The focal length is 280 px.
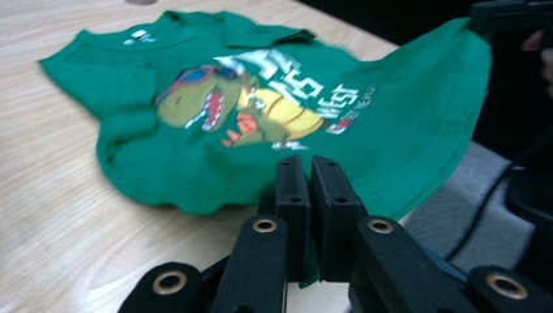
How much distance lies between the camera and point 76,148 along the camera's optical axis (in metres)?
0.243

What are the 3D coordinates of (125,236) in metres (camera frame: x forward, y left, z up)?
(0.196, 0.105, -0.056)

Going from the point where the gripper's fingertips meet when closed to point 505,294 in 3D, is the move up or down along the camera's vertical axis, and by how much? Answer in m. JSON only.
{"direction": "down", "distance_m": 0.018}

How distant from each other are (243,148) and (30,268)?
6.66 inches

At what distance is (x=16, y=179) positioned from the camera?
215mm

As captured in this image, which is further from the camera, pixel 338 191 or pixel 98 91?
pixel 98 91

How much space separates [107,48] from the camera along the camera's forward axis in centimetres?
34.8

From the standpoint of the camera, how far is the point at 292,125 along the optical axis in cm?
29.6

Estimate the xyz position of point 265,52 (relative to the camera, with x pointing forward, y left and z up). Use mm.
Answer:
(390, 15, 144)

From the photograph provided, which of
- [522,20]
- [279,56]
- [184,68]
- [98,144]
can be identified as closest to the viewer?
[98,144]

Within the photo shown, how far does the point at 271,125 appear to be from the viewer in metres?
0.291

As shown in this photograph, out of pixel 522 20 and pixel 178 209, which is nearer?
pixel 178 209

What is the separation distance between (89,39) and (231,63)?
18.0 cm

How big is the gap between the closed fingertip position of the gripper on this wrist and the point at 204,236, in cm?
12.0

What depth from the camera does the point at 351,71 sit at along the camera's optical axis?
37.7cm

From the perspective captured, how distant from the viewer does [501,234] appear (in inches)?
39.91

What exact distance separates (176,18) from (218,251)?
1.225ft

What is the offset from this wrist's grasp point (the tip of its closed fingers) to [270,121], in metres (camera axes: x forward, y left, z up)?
(0.182, 0.016, 0.044)

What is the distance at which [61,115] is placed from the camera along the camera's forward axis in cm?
26.7

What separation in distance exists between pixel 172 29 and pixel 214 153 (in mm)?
256

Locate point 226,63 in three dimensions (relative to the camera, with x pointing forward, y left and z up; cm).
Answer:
(35.8, 6.4, 11.9)

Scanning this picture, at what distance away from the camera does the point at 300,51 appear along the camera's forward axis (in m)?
0.399

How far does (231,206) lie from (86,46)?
0.958ft

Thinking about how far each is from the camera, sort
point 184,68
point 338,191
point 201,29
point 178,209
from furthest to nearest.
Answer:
point 201,29
point 184,68
point 178,209
point 338,191

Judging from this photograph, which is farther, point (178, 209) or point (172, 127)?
point (172, 127)

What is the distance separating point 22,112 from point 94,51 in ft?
0.391

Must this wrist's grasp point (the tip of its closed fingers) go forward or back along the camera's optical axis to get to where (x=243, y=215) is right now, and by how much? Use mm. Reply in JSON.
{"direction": "forward", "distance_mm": 105}
